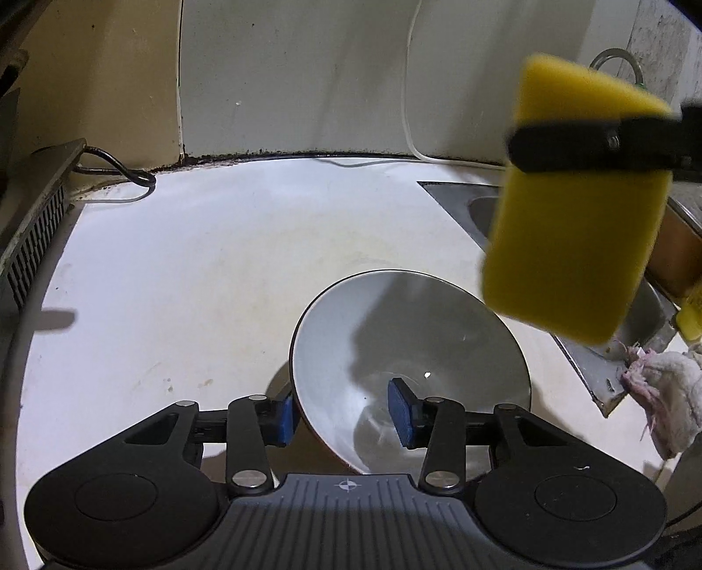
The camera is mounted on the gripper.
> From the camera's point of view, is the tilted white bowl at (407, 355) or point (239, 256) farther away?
point (239, 256)
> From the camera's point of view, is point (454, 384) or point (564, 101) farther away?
point (454, 384)
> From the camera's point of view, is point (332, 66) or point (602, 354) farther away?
point (332, 66)
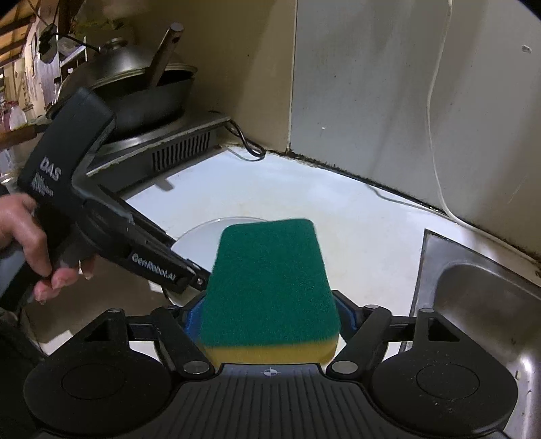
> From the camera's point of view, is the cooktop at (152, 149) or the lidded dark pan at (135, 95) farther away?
the cooktop
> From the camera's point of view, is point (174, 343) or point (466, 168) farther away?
point (466, 168)
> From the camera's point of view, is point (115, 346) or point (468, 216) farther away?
point (468, 216)
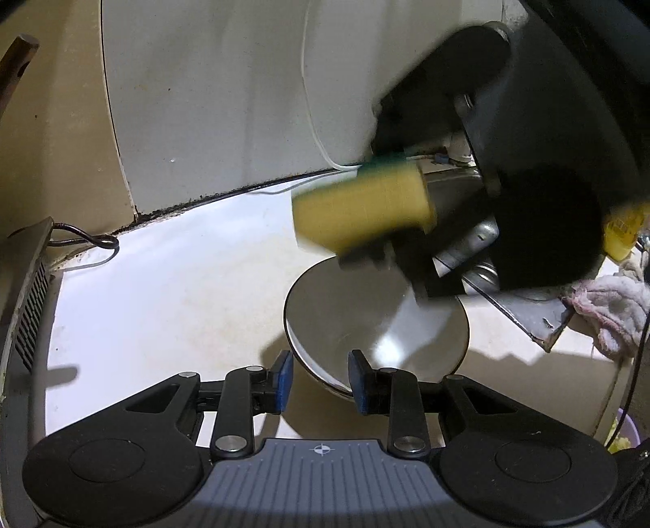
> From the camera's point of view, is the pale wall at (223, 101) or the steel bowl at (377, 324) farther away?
the pale wall
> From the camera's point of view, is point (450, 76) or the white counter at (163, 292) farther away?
the white counter at (163, 292)
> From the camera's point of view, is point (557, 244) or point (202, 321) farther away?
point (202, 321)
